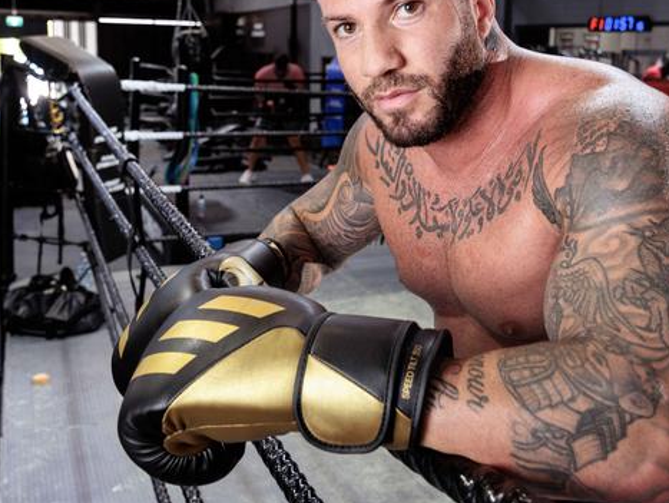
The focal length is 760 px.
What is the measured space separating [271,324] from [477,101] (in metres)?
0.50

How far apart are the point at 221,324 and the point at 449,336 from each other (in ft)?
0.71

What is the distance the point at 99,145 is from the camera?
9.18 ft

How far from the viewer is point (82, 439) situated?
89.8 inches

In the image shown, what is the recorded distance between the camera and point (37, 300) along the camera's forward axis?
3.13 metres

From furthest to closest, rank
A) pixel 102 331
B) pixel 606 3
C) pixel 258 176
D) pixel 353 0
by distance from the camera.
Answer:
pixel 258 176
pixel 606 3
pixel 102 331
pixel 353 0

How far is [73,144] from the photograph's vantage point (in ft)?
8.25

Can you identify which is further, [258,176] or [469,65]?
[258,176]

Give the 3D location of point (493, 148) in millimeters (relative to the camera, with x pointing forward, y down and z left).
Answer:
(1033, -141, -217)

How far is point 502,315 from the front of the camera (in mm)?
1052

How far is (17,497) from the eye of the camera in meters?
1.98

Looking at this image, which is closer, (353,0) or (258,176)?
(353,0)

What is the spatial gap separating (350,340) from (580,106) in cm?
44

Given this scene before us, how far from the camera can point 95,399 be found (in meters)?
2.55

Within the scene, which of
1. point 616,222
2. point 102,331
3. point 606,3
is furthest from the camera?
point 606,3

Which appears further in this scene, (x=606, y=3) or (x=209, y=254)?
(x=606, y=3)

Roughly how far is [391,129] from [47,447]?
1.69 meters

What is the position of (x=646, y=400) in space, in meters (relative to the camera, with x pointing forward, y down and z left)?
(0.68, 0.13, -0.27)

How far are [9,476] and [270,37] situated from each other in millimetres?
12898

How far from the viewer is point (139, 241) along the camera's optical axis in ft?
5.67

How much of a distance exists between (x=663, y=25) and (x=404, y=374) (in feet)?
22.0

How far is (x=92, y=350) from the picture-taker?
2.99 metres

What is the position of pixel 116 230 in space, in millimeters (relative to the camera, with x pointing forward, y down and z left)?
(3041, -87, 873)
